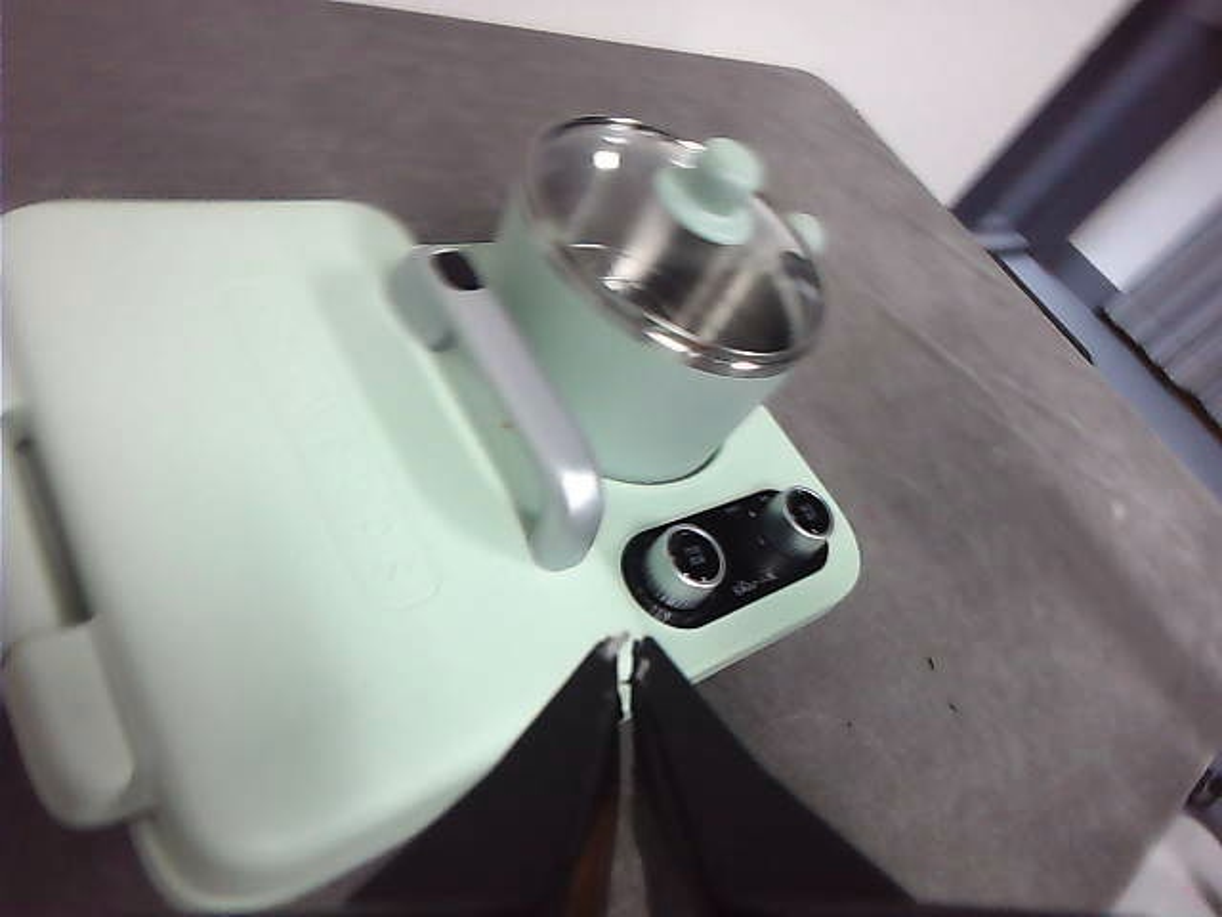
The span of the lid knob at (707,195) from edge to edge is 4.3 centimeters.
